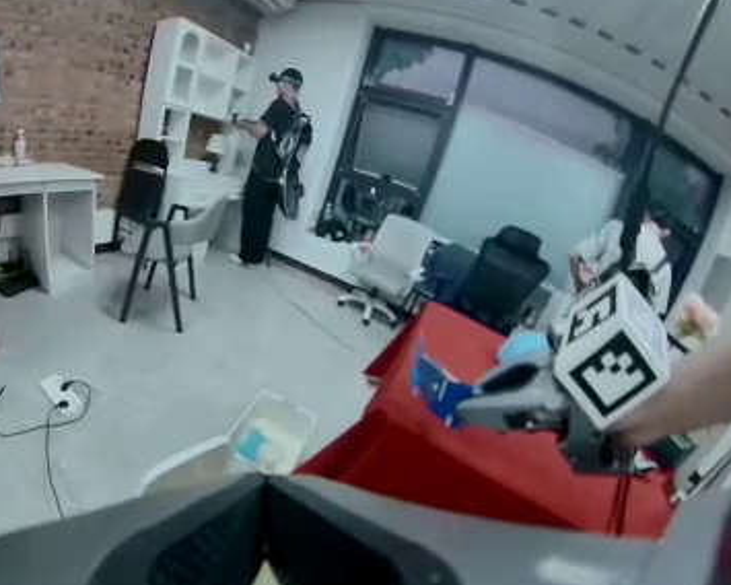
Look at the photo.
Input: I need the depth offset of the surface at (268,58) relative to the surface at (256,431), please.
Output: Approximately 5.2 feet
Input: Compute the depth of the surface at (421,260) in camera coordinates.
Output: Approximately 9.0 feet
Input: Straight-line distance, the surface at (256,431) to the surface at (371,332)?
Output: Approximately 4.9 feet
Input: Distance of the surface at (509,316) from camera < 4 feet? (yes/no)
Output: No
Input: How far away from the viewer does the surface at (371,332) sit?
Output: Approximately 8.3 feet
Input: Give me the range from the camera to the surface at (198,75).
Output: Approximately 6.5 feet
